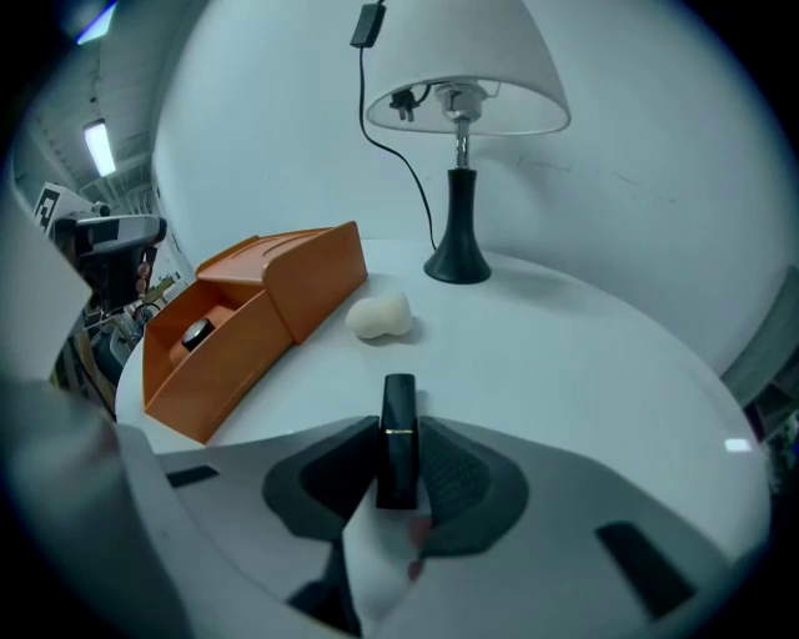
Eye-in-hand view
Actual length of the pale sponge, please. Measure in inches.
2.3
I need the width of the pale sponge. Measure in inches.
1.2
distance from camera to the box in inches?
4.5
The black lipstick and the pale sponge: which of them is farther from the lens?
pale sponge
